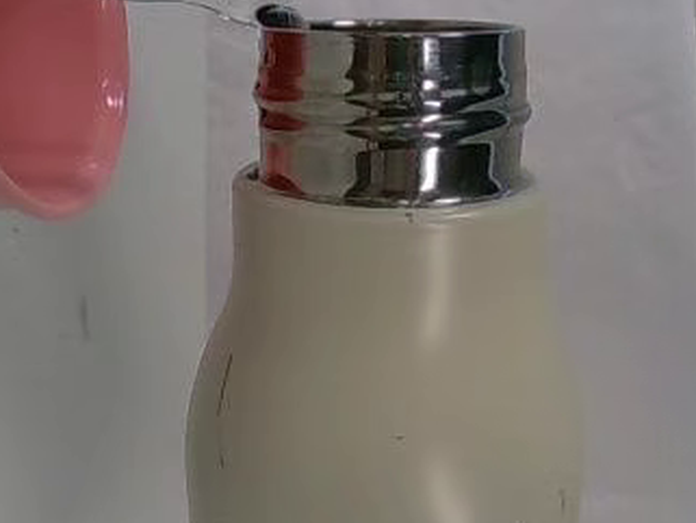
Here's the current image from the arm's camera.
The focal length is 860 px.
Would you say the surface at (89, 517) sits under 70 cm away from the camera? Yes or no?
Answer: yes
What is the distance between the camera and the surface at (514, 469) in centimeters? Just the number.
Answer: 13.1
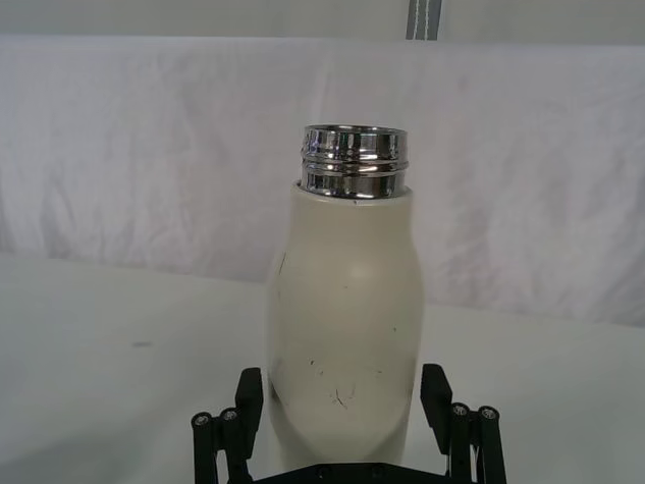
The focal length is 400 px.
Would you say the surface at (81, 127) sits under 30 cm away from the camera? Yes or no?
Answer: no
What is the distance between the camera and the surface at (553, 63) in centimeters? Just the number.
Answer: 45.7
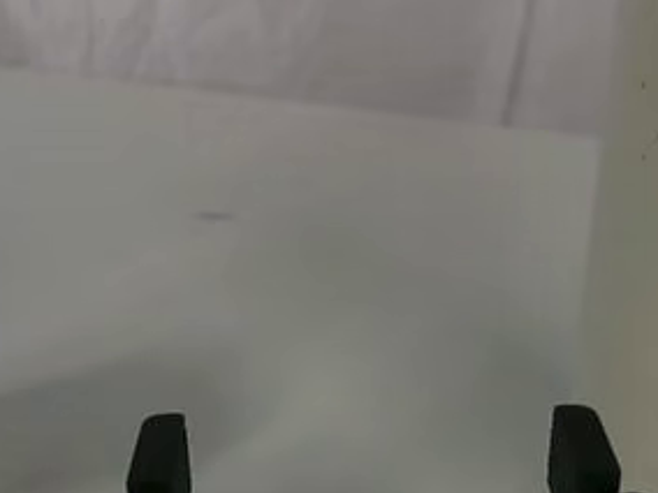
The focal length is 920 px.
Would you say the surface at (318, 346) sits under 60 cm away from the camera? Yes or no?
Answer: yes
What is the distance between the camera and the surface at (207, 452) in centimeters? Just the number.
Answer: 30.4
